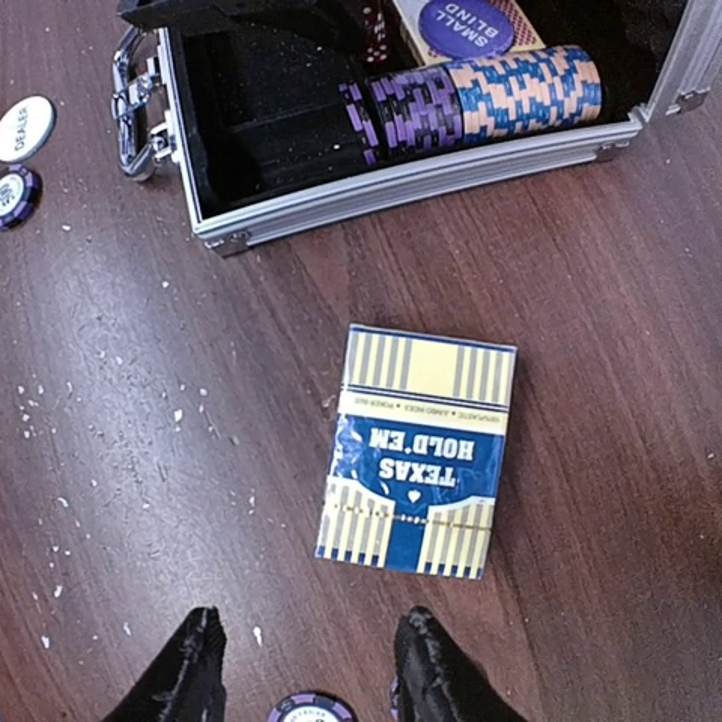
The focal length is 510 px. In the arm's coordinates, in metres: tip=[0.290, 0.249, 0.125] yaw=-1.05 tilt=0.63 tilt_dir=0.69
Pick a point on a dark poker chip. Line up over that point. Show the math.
Dark poker chip: pixel (11, 199)
Spot straight below the gripper: (339, 551)
Offset right in the picture ≈ -0.180 m
Offset up in the picture ≈ 0.176 m
Picture right, in the arm's axes = (cos(yaw), sin(yaw)) = (cos(-1.05), sin(-1.05)) = (0.498, -0.867)
Picture up, in the arm's axes = (-sin(yaw), cos(yaw)) = (0.867, 0.498)
Move = offset right × picture right + offset up × picture up = -0.180 × (0.498, -0.867) + 0.176 × (0.867, 0.498) = (0.063, 0.244) m
New position = tip + move = (0.290, 0.249) + (0.063, 0.244) = (0.353, 0.493) m
Distance to move = √(0.063² + 0.244²) = 0.252 m
Lined up to begin with (within 0.02 m)? 0.252 ≥ 0.02, so no
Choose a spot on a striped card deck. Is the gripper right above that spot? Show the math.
Striped card deck: pixel (424, 399)
Spot straight below the gripper: (339, 551)
Offset right in the picture ≈ 0.034 m
Offset up in the picture ≈ 0.057 m
Picture right, in the arm's axes = (cos(yaw), sin(yaw)) = (cos(-1.05), sin(-1.05)) = (0.498, -0.867)
Picture up, in the arm's axes = (-sin(yaw), cos(yaw)) = (0.867, 0.498)
Move = offset right × picture right + offset up × picture up = 0.034 × (0.498, -0.867) + 0.057 × (0.867, 0.498) = (0.066, -0.001) m
New position = tip + move = (0.290, 0.249) + (0.066, -0.001) = (0.356, 0.248) m
Distance to move = √(0.066² + (-0.001)²) = 0.066 m
Lined up (within 0.02 m)? 0.066 ≥ 0.02, so no
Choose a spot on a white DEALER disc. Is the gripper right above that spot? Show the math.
White DEALER disc: pixel (24, 128)
Spot straight below the gripper: (339, 551)
Offset right in the picture ≈ -0.185 m
Offset up in the picture ≈ 0.230 m
Picture right, in the arm's axes = (cos(yaw), sin(yaw)) = (cos(-1.05), sin(-1.05)) = (0.498, -0.867)
Picture up, in the arm's axes = (-sin(yaw), cos(yaw)) = (0.867, 0.498)
Move = offset right × picture right + offset up × picture up = -0.185 × (0.498, -0.867) + 0.230 × (0.867, 0.498) = (0.107, 0.275) m
New position = tip + move = (0.290, 0.249) + (0.107, 0.275) = (0.397, 0.524) m
Distance to move = √(0.107² + 0.275²) = 0.295 m
Lined up (within 0.02 m)? 0.295 ≥ 0.02, so no
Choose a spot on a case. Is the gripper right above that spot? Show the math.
Case: pixel (251, 116)
Spot straight below the gripper: (339, 551)
Offset right in the picture ≈ -0.037 m
Offset up in the picture ≈ 0.200 m
Picture right, in the arm's axes = (cos(yaw), sin(yaw)) = (cos(-1.05), sin(-1.05)) = (0.498, -0.867)
Picture up, in the arm's axes = (-sin(yaw), cos(yaw)) = (0.867, 0.498)
Move = offset right × picture right + offset up × picture up = -0.037 × (0.498, -0.867) + 0.200 × (0.867, 0.498) = (0.155, 0.132) m
New position = tip + move = (0.290, 0.249) + (0.155, 0.132) = (0.445, 0.381) m
Distance to move = √(0.155² + 0.132²) = 0.204 m
Lined up (within 0.02 m)? 0.204 ≥ 0.02, so no
